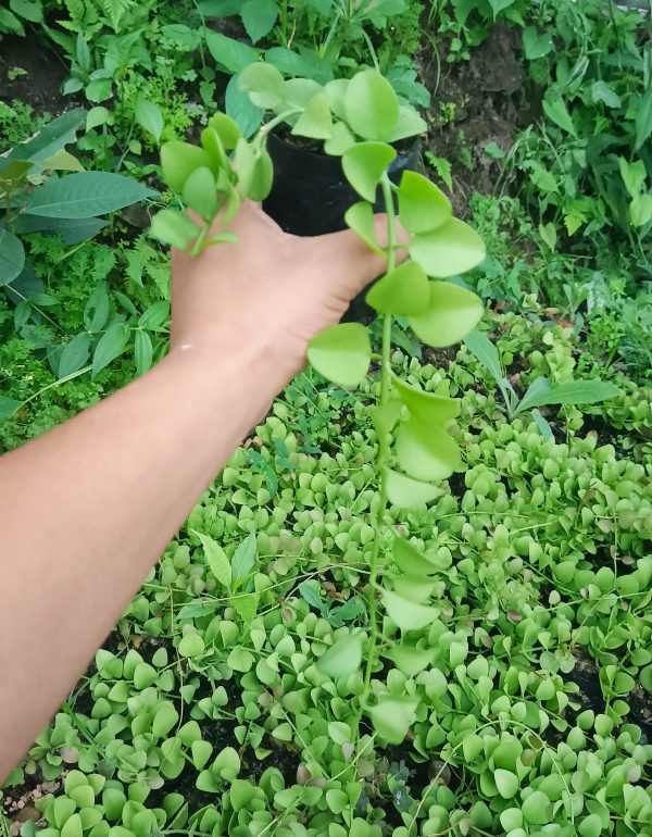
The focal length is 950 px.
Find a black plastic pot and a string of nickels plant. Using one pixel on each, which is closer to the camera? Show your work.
Black plastic pot: at (320, 195), depth ~ 53.4 cm
String of nickels plant: at (384, 450), depth ~ 41.3 cm
Depths: 41.3 < 53.4
Closer to the camera: string of nickels plant
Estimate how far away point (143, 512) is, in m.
0.395
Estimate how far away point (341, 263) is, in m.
0.438
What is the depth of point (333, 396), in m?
0.789
